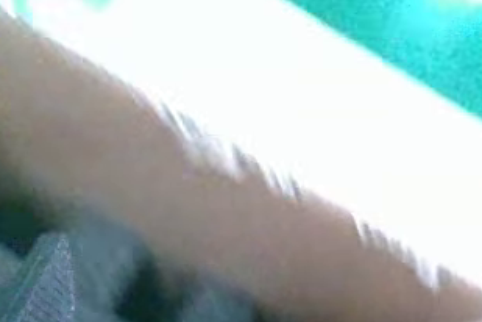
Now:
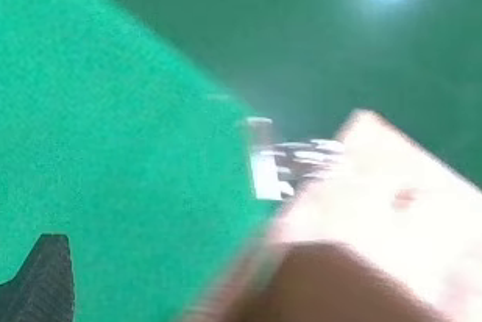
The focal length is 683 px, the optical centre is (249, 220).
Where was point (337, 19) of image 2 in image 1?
out of view
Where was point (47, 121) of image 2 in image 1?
out of view
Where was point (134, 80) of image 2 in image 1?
out of view
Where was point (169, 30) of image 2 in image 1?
out of view
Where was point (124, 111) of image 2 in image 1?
out of view
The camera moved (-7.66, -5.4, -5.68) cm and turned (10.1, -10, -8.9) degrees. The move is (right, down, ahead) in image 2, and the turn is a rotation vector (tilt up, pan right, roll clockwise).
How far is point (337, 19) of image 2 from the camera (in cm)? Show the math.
Same point in image 1: out of view, so can't triangulate
Depth ≈ 56.9 cm
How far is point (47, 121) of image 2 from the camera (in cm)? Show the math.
Same point in image 1: out of view, so can't triangulate
Depth ≈ 51.4 cm
